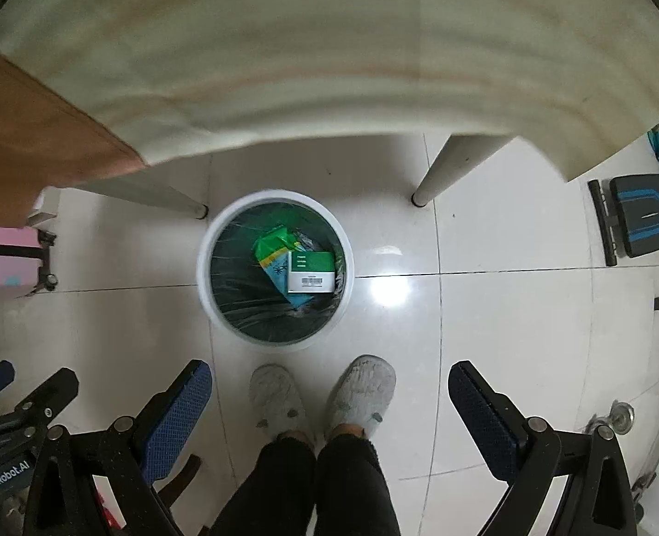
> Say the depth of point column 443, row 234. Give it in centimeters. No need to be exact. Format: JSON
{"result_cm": 66}
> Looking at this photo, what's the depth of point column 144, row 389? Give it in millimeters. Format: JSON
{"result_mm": 673}
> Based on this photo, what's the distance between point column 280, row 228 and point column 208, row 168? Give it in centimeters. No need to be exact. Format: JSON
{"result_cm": 34}
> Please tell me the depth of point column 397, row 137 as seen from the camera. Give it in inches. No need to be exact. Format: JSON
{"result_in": 26}
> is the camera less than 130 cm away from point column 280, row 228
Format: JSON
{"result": true}
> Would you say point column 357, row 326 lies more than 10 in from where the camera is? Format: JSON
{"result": true}
